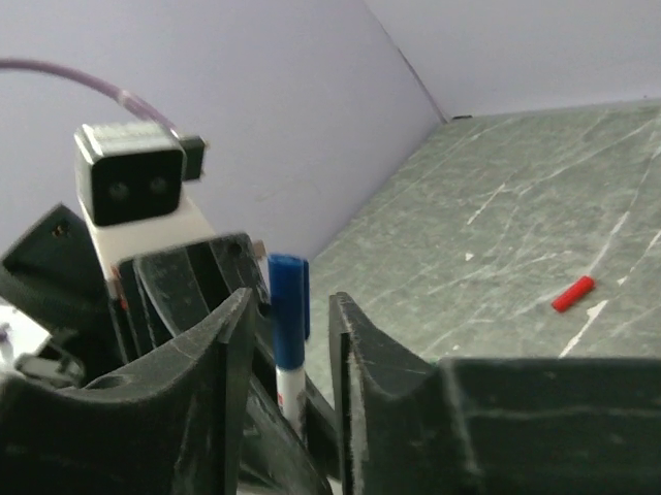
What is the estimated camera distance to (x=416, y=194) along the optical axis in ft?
2.51

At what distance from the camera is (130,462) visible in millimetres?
60

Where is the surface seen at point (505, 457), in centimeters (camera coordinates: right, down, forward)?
(1.5, 1.7, 3.8)

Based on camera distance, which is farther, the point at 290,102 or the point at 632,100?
the point at 290,102

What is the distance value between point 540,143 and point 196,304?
0.60 meters

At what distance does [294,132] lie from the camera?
0.80 m

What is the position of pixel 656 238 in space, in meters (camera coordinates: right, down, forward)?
(0.298, -0.008, 0.422)

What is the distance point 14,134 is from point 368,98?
1.930 feet

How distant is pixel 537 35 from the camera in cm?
62.3

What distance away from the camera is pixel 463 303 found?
520 mm

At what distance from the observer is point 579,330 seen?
40.6 cm

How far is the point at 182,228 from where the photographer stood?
0.726ft

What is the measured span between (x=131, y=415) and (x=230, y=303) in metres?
0.08

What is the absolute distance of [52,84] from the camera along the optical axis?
0.63m

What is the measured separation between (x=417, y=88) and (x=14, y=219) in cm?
74.3

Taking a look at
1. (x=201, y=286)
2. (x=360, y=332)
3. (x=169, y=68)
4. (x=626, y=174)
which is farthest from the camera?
(x=169, y=68)

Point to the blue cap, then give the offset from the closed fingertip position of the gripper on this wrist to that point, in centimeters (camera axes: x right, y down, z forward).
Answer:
[287, 309], offset (-0.2, 0.3, -0.1)

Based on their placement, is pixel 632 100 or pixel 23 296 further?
pixel 632 100
